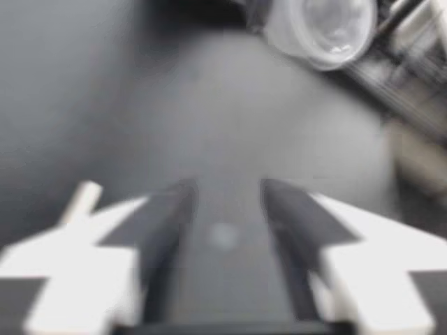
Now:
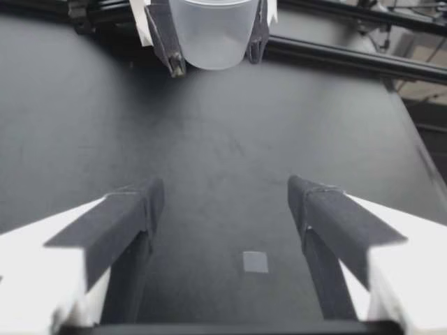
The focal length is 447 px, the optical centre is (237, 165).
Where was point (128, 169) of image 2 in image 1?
[133, 104]
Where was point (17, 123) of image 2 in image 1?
[36, 12]
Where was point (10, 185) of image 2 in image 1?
[14, 71]
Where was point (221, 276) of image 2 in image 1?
[190, 239]
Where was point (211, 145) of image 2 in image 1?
[214, 114]
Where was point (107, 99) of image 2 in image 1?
[131, 28]
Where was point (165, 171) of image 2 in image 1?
[166, 120]
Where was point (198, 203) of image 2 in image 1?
[187, 162]
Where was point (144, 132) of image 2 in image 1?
[157, 75]
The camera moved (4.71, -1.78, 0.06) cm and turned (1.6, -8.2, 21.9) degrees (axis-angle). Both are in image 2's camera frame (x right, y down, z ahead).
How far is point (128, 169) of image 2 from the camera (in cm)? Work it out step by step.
Match in image 1: (133, 104)
Lens distortion: small
With the camera's turn undone = (133, 104) rotated by (-1.6, 8.2, -21.9) degrees = (185, 148)
Shift in x = 185 - 128 = 57 px
Pixels from centre = 185 - 237 = -52 px
Depth = (focal length * move right - pixels from centre * move ahead) / shift = (447 * 4.71 - (-52) * 0.06) / 57 = (2105.37 - (-3.12)) / 57 = 2108.49 / 57 = 37.0 cm
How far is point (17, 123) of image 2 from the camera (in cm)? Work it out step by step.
Match in image 1: (36, 12)
Lens distortion: small
With the camera's turn undone = (36, 12) rotated by (-1.6, 8.2, -21.9) degrees = (72, 103)
Shift in x = 72 - 17 = 55 px
Pixels from centre = 72 - 237 = -165 px
Depth = (focal length * move right - pixels from centre * move ahead) / shift = (447 * 4.71 - (-165) * 0.06) / 55 = (2105.37 - (-9.9)) / 55 = 2115.27 / 55 = 38.5 cm
